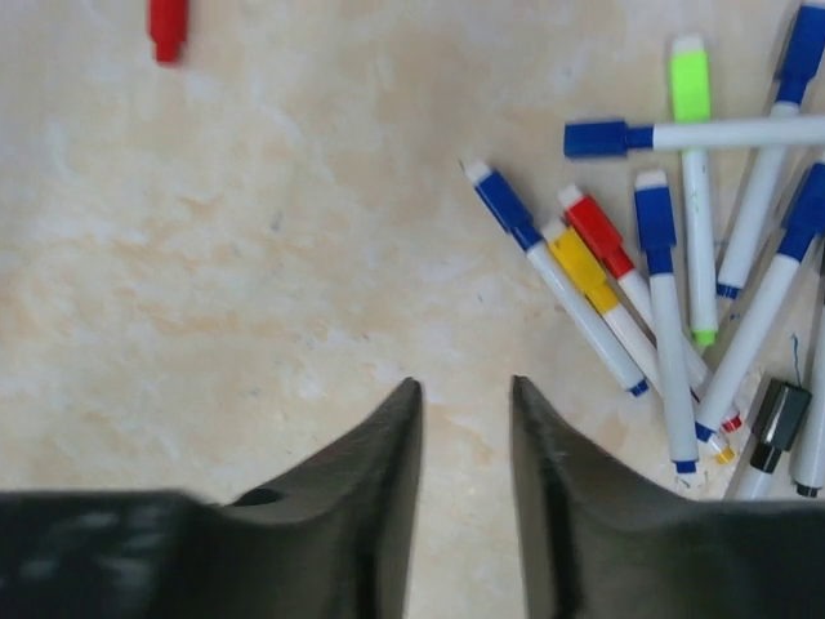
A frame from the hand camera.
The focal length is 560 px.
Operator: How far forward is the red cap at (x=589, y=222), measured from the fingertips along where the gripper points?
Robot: Around 8.1 cm
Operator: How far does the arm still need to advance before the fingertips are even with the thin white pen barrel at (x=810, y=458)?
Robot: Around 1.0 cm
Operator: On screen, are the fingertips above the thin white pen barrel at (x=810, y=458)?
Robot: Yes
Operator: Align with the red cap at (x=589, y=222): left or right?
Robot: Right
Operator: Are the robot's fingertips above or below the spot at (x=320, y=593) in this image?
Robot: Above
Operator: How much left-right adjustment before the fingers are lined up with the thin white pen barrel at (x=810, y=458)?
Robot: 12.5 cm right
